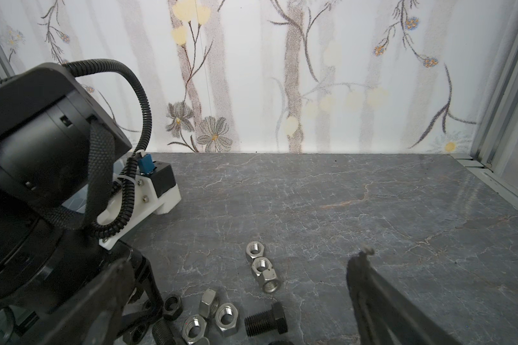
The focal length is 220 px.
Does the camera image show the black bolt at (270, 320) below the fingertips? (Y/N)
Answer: Y
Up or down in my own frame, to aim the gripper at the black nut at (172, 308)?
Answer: down
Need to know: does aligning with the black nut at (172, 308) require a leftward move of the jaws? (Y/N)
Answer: Y
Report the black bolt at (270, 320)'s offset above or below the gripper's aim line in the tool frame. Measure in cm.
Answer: 15.0 centimeters down
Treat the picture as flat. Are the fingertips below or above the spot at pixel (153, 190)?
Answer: below
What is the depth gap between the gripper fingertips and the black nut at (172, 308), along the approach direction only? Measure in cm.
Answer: 8.2 centimeters
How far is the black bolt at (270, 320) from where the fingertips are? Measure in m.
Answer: 0.166 meters
